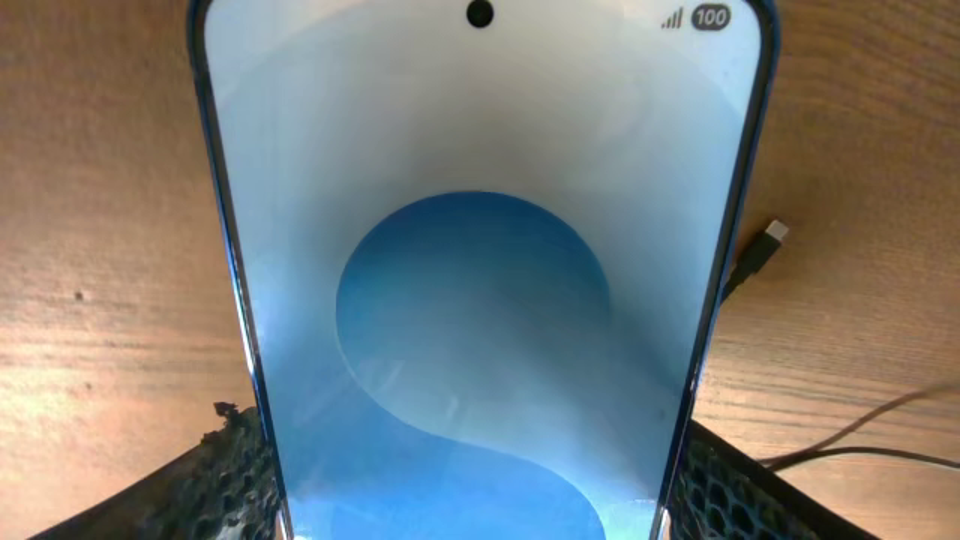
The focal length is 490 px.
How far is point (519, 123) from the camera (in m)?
0.064
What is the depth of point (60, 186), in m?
0.176
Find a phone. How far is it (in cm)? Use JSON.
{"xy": [482, 152], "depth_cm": 6.6}
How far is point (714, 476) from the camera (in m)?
0.078
